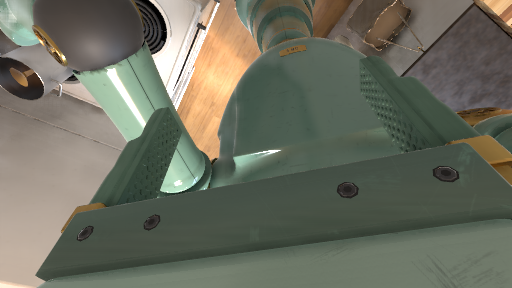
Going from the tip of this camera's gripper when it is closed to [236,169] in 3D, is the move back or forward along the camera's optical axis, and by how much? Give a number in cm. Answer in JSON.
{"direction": "forward", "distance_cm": 27.3}

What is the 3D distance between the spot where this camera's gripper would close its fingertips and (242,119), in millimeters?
340

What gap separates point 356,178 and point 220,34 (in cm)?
193.0

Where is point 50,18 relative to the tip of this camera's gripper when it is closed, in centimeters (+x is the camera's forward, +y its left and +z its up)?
(6.2, 17.5, 7.8)

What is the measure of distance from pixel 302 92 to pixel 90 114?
3.384 ft

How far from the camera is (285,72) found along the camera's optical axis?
0.530 metres

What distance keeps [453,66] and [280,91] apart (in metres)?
0.739

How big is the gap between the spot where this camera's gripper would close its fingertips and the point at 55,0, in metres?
0.201

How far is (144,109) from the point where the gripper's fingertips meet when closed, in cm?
19.1

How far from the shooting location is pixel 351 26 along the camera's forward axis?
1.300 metres

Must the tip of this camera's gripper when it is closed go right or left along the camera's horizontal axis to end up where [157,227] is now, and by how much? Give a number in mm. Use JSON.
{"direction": "left", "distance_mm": 29}

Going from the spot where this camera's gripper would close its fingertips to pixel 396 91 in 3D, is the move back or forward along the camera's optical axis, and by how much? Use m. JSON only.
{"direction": "back", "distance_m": 0.046}

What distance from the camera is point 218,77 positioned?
6.587ft

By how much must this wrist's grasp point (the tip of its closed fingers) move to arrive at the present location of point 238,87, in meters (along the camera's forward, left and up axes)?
(0.431, 0.043, 0.103)

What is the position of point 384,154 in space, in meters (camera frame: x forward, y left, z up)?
(0.371, -0.187, -0.015)

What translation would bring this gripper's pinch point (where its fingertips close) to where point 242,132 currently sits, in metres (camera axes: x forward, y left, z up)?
(0.305, 0.028, -0.006)

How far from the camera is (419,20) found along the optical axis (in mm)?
1033

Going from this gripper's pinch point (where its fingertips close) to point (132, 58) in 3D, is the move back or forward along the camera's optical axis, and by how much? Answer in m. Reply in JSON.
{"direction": "forward", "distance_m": 0.106}

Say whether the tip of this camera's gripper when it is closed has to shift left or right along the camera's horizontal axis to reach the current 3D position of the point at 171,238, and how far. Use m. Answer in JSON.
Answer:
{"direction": "left", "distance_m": 0.024}

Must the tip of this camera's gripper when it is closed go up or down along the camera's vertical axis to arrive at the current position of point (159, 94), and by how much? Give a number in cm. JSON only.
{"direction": "up", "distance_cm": 3.2}
